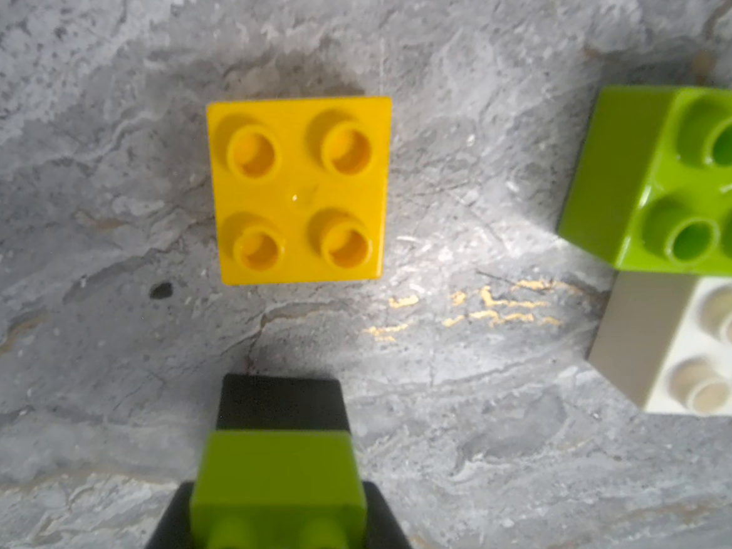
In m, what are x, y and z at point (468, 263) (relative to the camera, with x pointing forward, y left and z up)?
(0.110, -0.023, 0.003)

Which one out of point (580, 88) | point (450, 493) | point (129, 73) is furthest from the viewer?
point (450, 493)

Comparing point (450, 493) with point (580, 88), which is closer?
point (580, 88)

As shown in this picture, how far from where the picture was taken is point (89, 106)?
0.079 m

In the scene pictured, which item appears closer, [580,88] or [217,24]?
[217,24]

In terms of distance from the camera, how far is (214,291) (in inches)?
3.89

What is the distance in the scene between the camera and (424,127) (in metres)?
0.096

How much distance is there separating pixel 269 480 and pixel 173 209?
2.27 inches

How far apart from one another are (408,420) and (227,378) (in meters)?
0.053

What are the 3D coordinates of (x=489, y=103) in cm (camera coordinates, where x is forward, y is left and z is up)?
(9.7, -2.5, 3.4)

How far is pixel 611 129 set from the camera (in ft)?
0.318

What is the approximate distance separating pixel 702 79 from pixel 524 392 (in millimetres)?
78

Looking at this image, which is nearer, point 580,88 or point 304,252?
point 304,252

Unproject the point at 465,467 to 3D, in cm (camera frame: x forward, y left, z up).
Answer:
(13.6, -2.8, -5.4)

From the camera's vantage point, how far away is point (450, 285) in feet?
0.366

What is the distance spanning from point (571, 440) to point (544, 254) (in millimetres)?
59

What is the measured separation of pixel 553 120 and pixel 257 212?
0.224ft

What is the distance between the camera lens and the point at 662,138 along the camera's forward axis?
0.087 metres

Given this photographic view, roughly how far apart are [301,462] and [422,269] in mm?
51

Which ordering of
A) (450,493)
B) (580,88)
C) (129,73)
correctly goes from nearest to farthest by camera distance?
(129,73) → (580,88) → (450,493)

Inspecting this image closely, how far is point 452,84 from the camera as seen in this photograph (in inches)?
3.70

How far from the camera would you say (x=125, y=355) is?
0.328ft

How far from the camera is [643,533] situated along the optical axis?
0.160 m
